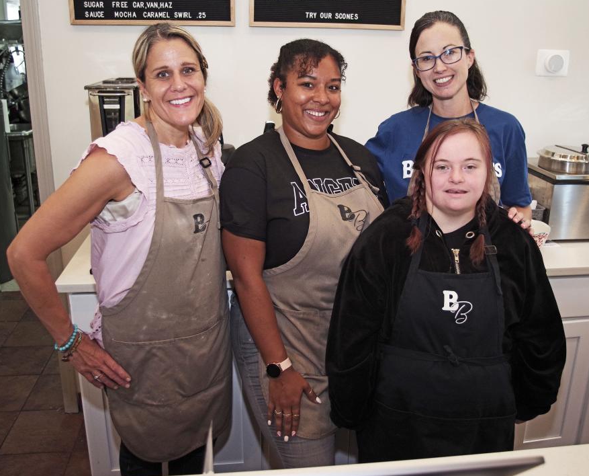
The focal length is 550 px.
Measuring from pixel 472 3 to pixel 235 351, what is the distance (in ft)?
5.80

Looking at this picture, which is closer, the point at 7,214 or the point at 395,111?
the point at 395,111

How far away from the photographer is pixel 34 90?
217 cm

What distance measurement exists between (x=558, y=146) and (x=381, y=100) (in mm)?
803

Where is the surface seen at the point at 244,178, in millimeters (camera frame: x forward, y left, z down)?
(1303, 119, -142)

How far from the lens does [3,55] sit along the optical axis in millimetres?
5124

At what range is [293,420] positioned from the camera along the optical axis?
1.37m

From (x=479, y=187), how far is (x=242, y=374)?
79cm

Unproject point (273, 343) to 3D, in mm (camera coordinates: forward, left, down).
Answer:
(1344, 53, 258)

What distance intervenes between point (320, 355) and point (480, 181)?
59cm

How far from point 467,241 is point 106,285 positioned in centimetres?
85

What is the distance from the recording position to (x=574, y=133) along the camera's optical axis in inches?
98.8

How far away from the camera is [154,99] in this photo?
1287mm

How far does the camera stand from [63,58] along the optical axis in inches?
85.0

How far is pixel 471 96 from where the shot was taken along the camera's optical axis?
5.51 feet

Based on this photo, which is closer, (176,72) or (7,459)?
(176,72)

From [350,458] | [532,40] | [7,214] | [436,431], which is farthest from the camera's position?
[7,214]

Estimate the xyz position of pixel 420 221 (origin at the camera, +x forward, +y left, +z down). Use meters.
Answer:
(1.27, -0.29, -0.04)

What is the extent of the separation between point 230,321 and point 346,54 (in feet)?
4.32

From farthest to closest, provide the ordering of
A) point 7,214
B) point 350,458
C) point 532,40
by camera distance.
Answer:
point 7,214 > point 532,40 > point 350,458

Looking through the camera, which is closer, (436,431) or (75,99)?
(436,431)

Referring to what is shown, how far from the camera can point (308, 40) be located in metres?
1.39

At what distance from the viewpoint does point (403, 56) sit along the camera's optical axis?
2320mm
